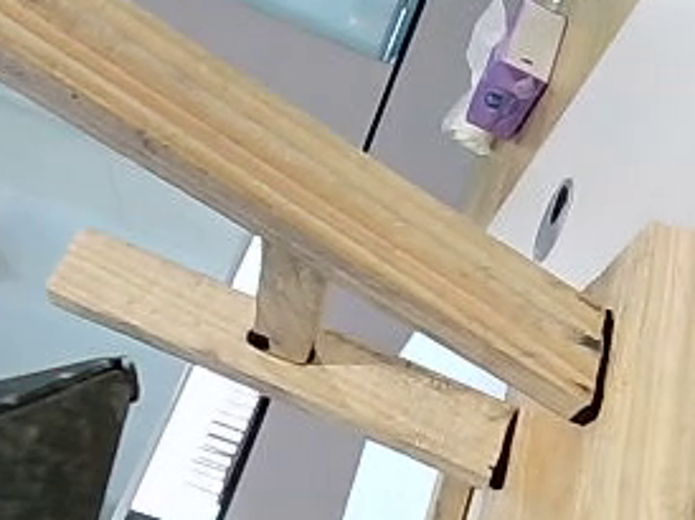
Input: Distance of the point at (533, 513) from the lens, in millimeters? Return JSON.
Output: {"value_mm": 262}
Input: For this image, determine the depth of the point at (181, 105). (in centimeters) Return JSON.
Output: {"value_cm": 22.3}
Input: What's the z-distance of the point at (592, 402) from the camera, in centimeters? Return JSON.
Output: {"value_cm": 23.1}
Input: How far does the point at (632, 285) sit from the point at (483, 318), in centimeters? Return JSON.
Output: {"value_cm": 5.7}
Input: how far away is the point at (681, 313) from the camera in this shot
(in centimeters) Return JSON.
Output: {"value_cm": 22.8}
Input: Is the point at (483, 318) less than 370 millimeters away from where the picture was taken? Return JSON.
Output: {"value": true}
